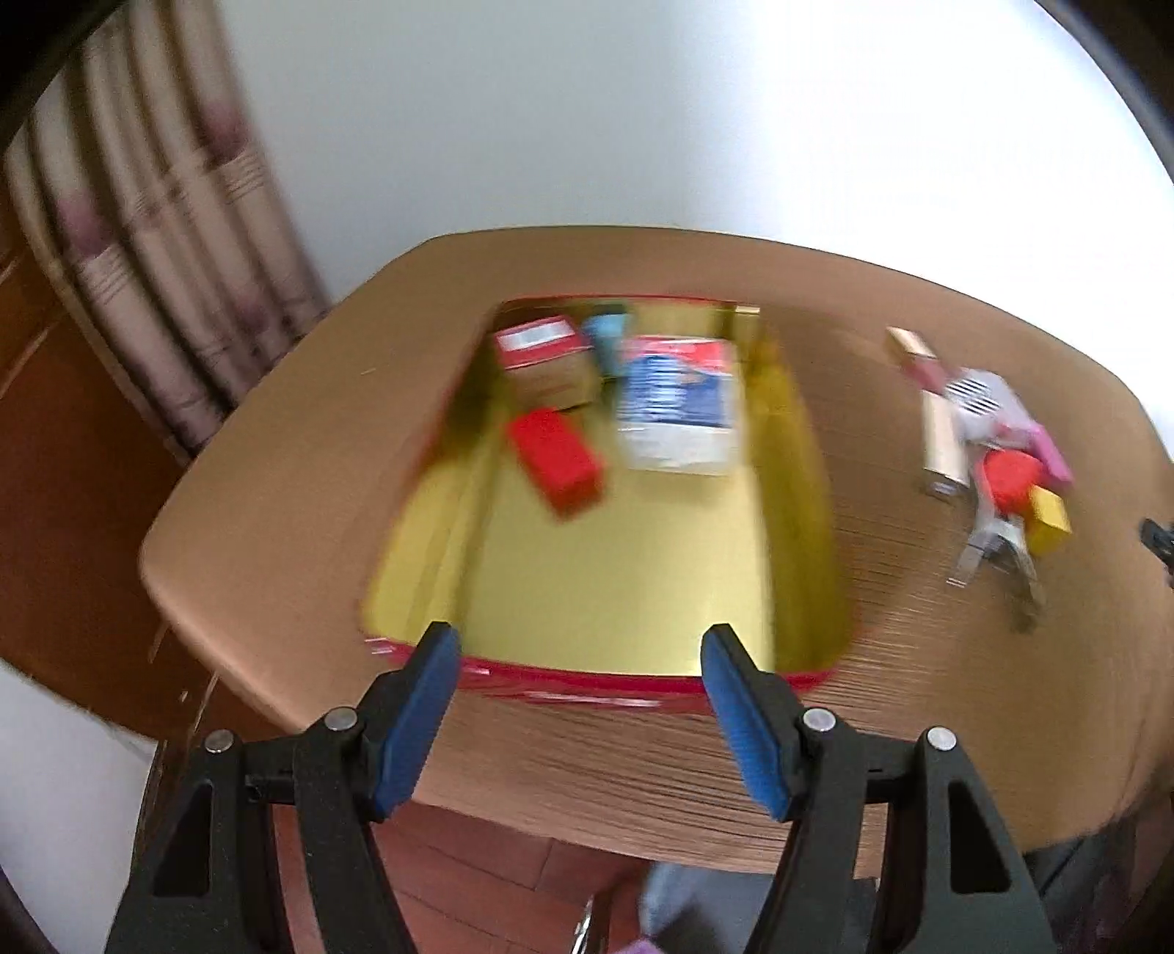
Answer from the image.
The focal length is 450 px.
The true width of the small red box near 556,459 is four centimetres.
